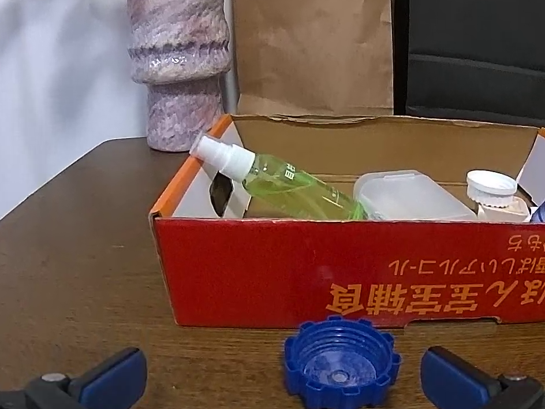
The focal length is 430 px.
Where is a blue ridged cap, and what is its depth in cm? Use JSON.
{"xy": [340, 365], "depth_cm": 19.7}
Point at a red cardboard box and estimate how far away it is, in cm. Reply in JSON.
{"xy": [234, 264], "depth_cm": 21.7}
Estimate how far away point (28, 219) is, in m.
0.382
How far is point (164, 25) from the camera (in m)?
0.448
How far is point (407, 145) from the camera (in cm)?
41.2
